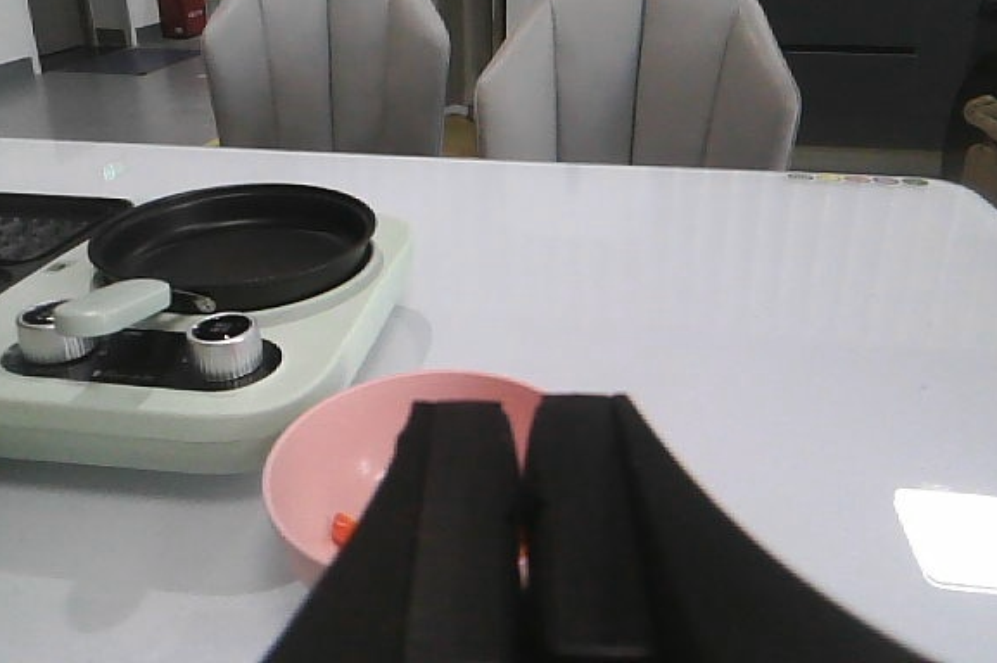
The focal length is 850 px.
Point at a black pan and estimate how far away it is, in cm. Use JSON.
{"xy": [247, 247], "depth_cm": 55.0}
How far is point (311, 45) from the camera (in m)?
1.797
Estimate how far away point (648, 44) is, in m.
1.342
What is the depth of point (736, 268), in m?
0.663
